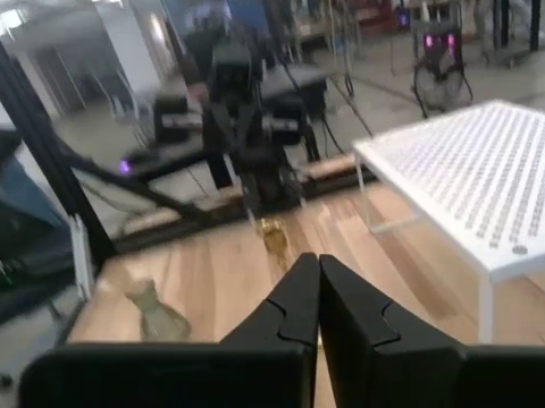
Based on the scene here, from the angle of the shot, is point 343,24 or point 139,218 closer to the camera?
point 139,218

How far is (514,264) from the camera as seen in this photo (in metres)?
0.25

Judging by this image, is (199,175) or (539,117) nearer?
(539,117)

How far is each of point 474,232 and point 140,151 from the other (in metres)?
0.99

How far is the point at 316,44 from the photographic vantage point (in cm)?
463.3

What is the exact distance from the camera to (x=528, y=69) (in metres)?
3.79

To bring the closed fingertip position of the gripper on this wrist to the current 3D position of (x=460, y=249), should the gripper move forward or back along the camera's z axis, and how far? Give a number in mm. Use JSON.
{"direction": "forward", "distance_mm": 179}

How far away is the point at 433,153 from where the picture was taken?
0.44 metres

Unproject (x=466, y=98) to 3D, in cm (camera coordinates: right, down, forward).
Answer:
(187.7, -102.8, 349.8)

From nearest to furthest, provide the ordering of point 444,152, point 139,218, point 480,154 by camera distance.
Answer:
point 480,154
point 444,152
point 139,218

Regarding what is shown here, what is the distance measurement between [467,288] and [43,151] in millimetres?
692

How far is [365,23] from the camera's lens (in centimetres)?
464.3

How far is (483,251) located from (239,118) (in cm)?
30.3

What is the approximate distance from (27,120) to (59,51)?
4399mm

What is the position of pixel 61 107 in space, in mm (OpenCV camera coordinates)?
(-2489, -1147, 4409)

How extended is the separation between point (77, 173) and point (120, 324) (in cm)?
33.9

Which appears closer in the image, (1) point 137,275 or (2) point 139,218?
(1) point 137,275

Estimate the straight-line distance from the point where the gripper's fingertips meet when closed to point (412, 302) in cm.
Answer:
38.5

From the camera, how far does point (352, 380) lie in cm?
6.8

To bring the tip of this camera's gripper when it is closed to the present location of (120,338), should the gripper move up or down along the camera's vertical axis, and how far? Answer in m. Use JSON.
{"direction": "down", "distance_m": 0.175}

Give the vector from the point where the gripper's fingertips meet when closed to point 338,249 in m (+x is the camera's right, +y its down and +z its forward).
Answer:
(0.091, 0.053, 0.469)

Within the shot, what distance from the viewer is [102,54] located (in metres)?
4.28

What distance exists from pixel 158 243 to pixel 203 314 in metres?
0.27

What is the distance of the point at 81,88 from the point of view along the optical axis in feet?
14.36

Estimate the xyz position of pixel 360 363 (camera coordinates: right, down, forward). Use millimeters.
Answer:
(15, 28, 63)

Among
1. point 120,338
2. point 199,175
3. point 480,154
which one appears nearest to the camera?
point 480,154

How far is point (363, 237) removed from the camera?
0.59 m
